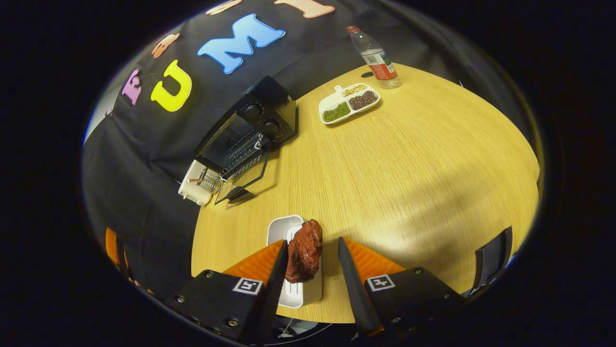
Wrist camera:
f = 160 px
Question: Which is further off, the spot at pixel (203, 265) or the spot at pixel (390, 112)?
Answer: the spot at pixel (203, 265)

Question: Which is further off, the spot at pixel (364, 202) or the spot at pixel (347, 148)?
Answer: the spot at pixel (347, 148)

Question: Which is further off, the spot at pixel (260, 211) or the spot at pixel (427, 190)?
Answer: the spot at pixel (260, 211)

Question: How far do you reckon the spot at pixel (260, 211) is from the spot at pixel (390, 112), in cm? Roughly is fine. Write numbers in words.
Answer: thirty-five centimetres

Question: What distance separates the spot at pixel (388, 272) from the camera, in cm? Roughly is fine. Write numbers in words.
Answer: seven centimetres

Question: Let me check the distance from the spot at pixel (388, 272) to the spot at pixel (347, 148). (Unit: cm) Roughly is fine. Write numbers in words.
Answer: twenty-two centimetres

